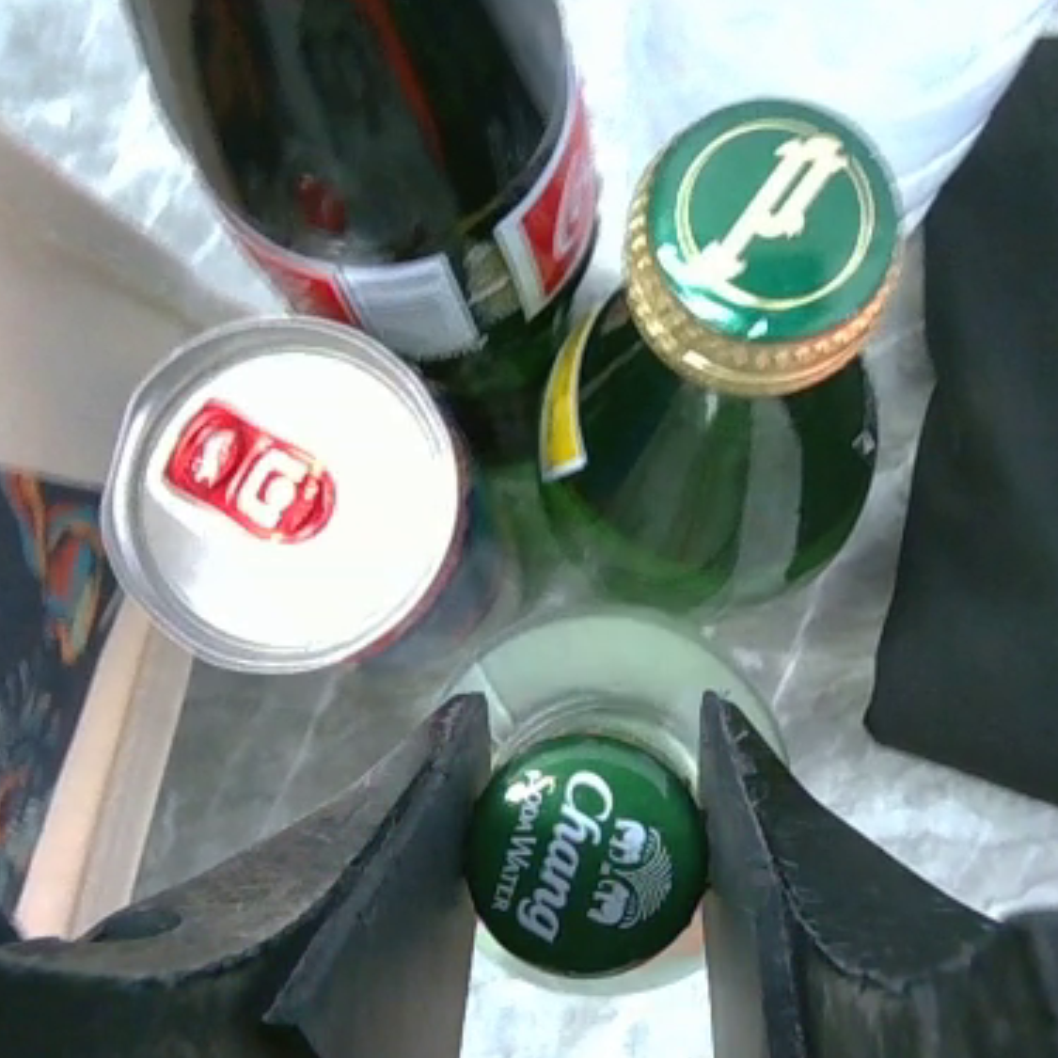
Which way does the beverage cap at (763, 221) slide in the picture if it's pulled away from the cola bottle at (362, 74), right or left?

right

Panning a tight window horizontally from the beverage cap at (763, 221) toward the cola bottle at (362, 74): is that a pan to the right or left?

left

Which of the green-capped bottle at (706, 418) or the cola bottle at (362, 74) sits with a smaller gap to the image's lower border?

the green-capped bottle

